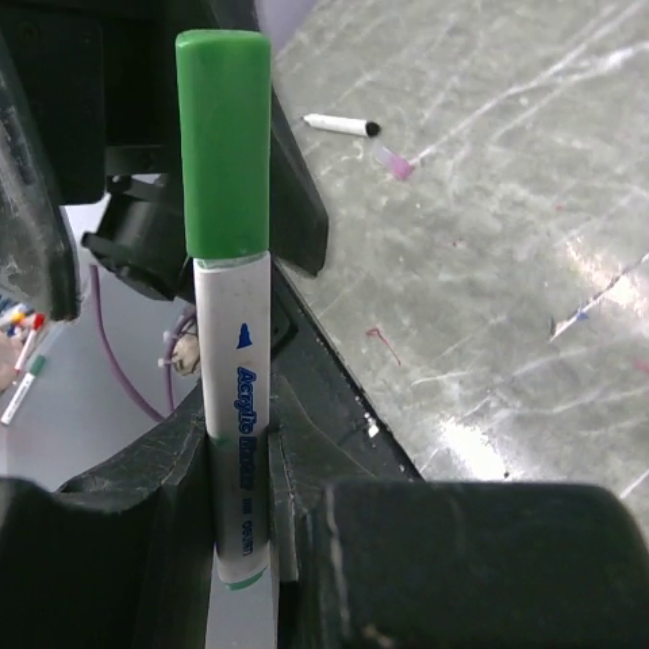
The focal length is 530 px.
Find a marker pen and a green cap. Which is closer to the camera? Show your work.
Marker pen: pixel (338, 125), depth ≈ 49.3 cm
Green cap: pixel (223, 66), depth ≈ 6.4 cm
Depths: 6.4 < 49.3
Closer to the camera: green cap
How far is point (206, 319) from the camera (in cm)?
8.7
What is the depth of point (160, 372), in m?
0.560
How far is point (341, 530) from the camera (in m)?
0.033
